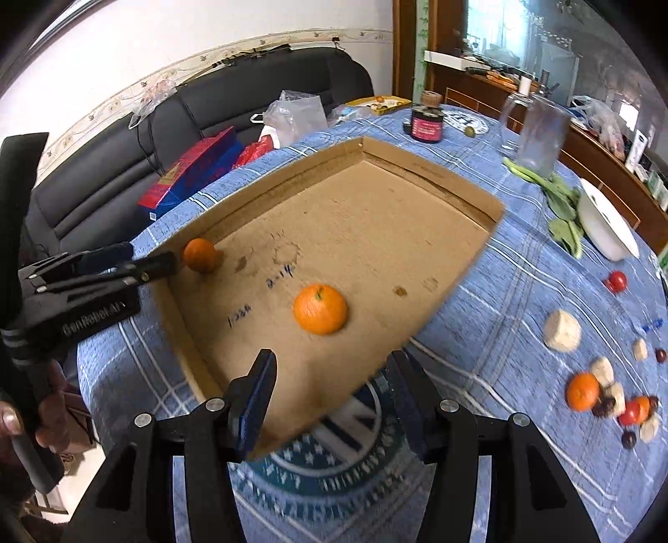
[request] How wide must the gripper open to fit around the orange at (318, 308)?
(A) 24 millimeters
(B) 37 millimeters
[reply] B
